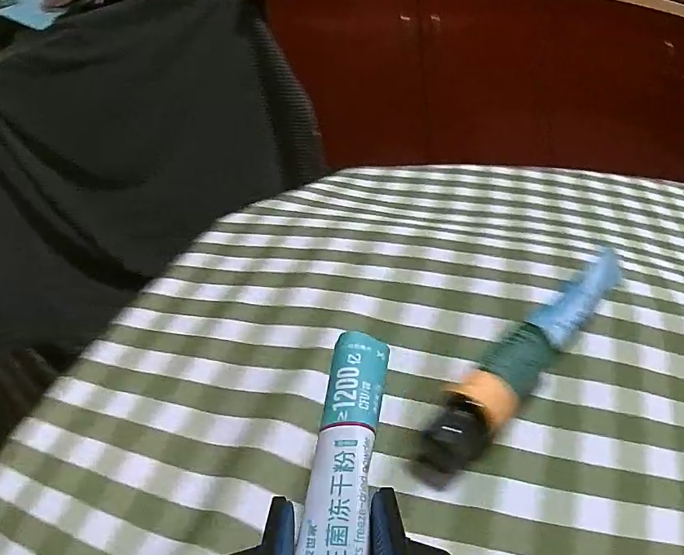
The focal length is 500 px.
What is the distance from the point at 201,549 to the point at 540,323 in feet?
0.553

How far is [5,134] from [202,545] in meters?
1.418

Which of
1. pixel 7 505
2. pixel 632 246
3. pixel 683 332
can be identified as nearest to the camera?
pixel 7 505

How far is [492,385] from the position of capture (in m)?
0.174

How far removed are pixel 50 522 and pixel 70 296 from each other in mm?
1326

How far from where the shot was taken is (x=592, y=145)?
1223mm

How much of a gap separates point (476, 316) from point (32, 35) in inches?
58.98

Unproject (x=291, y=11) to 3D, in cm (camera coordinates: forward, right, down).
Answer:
(107.0, -11.2, -64.1)

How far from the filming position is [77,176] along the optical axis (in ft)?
3.980

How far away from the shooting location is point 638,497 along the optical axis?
0.491 feet

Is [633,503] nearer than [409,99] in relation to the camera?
Yes

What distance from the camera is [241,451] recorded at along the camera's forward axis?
0.179m

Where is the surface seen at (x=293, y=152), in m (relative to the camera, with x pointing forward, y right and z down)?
(1.239, -0.120, -0.318)

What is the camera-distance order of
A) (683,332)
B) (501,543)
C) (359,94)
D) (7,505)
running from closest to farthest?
(501,543), (7,505), (683,332), (359,94)

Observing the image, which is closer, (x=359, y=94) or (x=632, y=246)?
(x=632, y=246)

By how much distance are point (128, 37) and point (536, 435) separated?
1.269 metres

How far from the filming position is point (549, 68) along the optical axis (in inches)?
44.33

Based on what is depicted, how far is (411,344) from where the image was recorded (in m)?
0.225

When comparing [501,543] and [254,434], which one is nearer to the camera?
[501,543]

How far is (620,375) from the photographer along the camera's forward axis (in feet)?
0.652

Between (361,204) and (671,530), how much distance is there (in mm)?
315

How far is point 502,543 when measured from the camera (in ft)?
0.467

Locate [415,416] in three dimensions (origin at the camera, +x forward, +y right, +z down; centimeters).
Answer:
(19.0, 2.9, 5.4)
